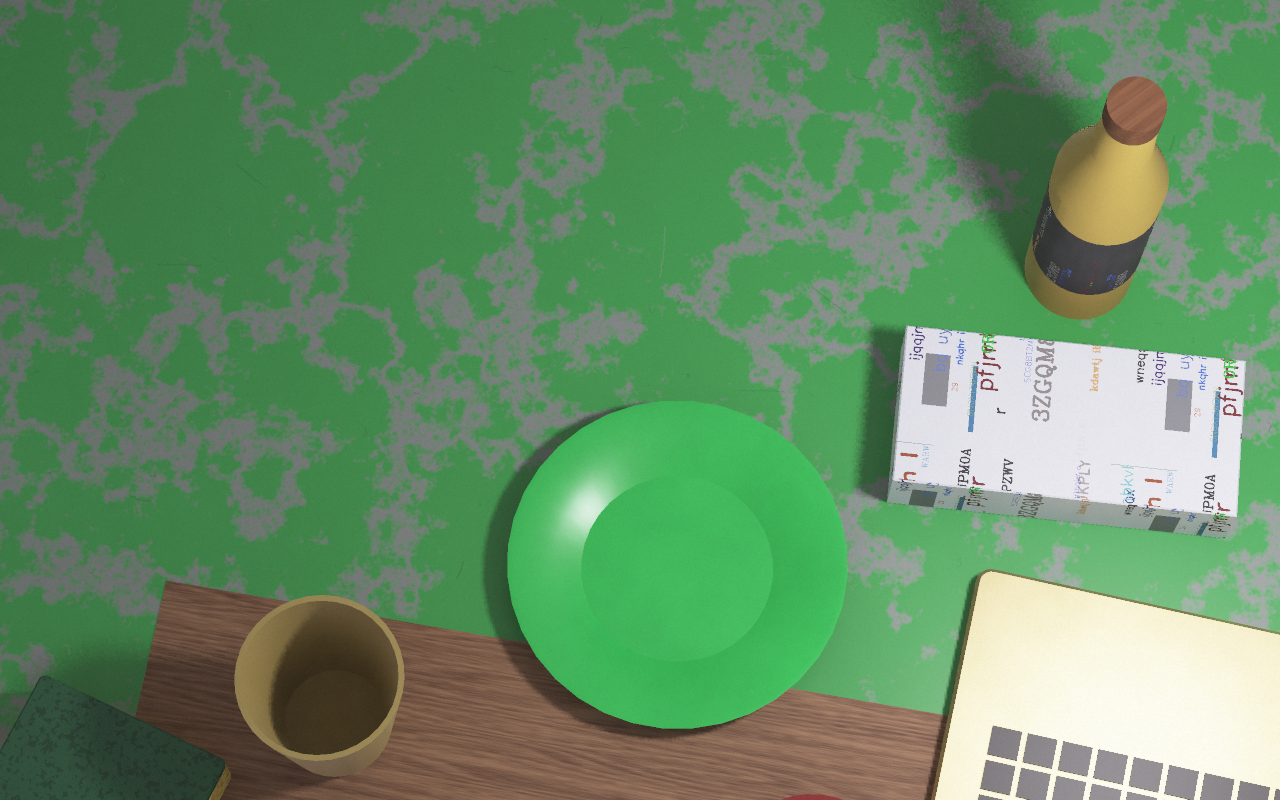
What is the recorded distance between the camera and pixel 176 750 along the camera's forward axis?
5.757 feet

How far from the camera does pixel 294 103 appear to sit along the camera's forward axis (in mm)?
1907

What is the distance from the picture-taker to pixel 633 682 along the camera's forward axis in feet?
5.869

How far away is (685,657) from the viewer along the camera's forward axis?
5.907 ft

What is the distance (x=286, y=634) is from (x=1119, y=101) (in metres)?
0.504

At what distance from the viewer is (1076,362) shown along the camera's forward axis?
1814mm

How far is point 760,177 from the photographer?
6.211ft

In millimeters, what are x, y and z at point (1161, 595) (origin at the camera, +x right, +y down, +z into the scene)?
(282, 106, 1817)

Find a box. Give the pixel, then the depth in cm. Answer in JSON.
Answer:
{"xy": [1067, 432], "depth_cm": 180.1}

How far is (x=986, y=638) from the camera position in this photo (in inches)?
70.71

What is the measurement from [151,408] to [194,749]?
20.5 centimetres

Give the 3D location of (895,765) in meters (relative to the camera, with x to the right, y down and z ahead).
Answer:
(0.136, 0.195, 1.786)

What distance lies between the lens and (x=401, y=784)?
5.848 ft

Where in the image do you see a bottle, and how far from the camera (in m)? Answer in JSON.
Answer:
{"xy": [1100, 205], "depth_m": 1.723}

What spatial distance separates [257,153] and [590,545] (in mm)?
299

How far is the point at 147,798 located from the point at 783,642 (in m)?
0.345
